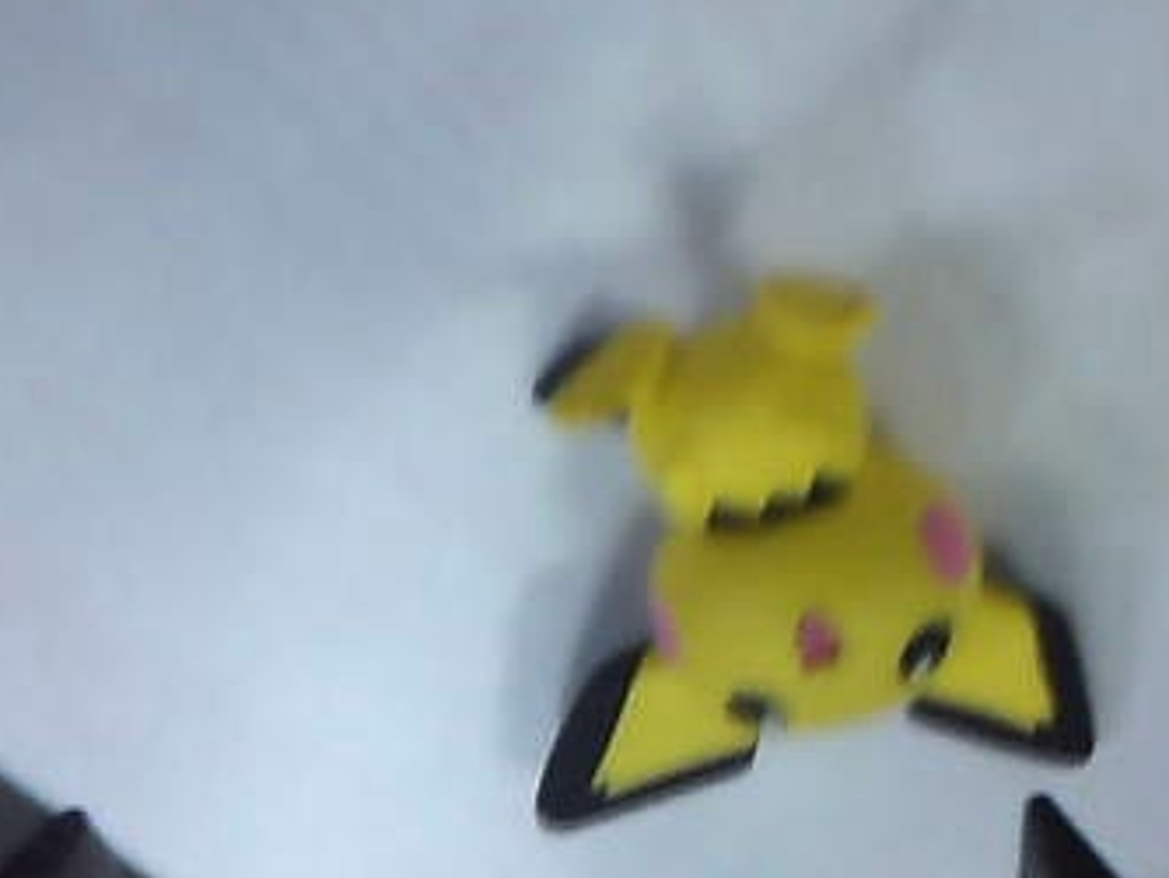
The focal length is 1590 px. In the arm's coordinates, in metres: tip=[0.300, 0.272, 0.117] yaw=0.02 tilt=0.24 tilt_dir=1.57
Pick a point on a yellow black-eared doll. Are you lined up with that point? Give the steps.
Yellow black-eared doll: at (792, 543)
Where the gripper would land: (643, 370)
Gap right in the picture: about 0.015 m
Gap up in the picture: about -0.013 m
Picture right, in the arm's axes = (cos(yaw), sin(yaw)) = (cos(0.02), sin(0.02)) = (1.000, 0.020)
Picture up, in the arm's axes = (-sin(yaw), cos(yaw)) = (-0.020, 1.000)
Move = gap right * picture right + gap up * picture up = 0.015 * (1.000, 0.020) + (-0.013) * (-0.020, 1.000) = (0.015, -0.013) m
Target = tip + move = (0.300, 0.272) + (0.015, -0.013) = (0.315, 0.259) m
Length of the move = sqrt(0.015^2 + (-0.013)^2) = 0.01985 m
Lined up (within 0.02 m)? 0.01985 < 0.02, so yes
